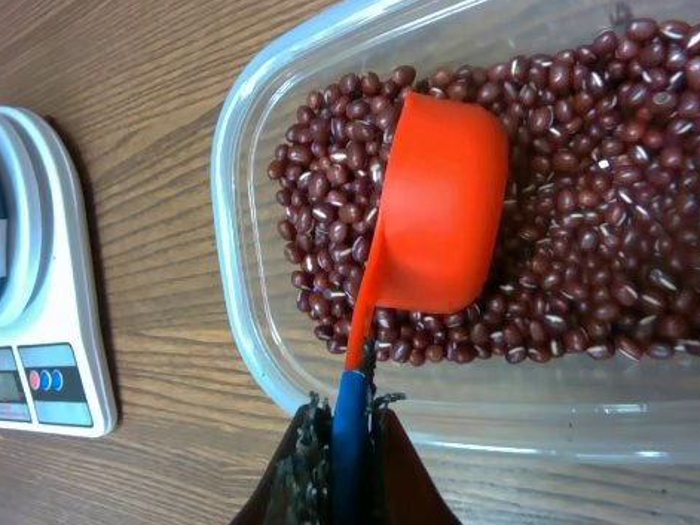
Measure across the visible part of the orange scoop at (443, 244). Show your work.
Real span ≈ 3.0 cm
Edge pixels: (377, 229), (491, 256)
Apparent span = √((491 - 377)² + (256 - 229)²) = 117 px
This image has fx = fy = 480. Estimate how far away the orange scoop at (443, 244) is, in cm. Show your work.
Depth = focal length · real span / apparent span = 480 · 3.0 / 117 = 12.3 cm
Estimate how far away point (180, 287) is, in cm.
27.1
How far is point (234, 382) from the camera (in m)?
0.254
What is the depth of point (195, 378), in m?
0.269
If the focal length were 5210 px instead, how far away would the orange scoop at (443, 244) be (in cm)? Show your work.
Depth = focal length · real span / apparent span = 5210 · 3.0 / 117 = 133.6 cm
